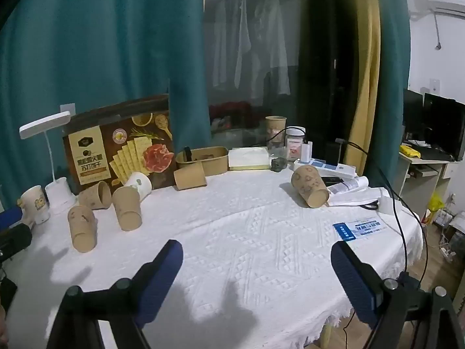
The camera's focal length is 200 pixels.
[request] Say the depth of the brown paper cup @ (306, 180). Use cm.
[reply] ~43.8 centimetres
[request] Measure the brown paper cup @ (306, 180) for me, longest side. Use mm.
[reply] ~101 millimetres
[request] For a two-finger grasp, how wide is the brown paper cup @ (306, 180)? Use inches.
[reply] ~2.3 inches
